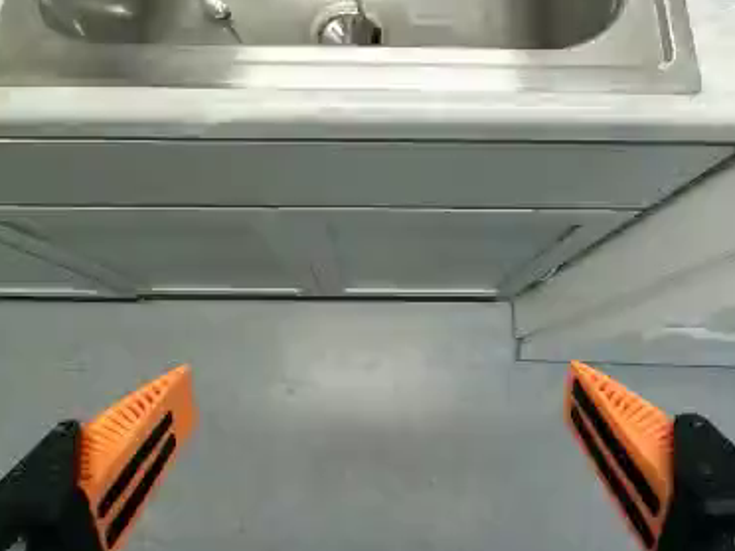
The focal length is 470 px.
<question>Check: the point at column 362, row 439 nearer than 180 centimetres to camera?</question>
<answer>yes</answer>
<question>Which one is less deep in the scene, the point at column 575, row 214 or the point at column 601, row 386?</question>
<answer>point at column 601, row 386</answer>
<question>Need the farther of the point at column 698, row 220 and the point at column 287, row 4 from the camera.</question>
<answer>point at column 287, row 4</answer>
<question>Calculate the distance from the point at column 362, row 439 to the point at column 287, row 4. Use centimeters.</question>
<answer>90.8</answer>
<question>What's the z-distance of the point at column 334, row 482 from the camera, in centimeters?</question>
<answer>110.8</answer>
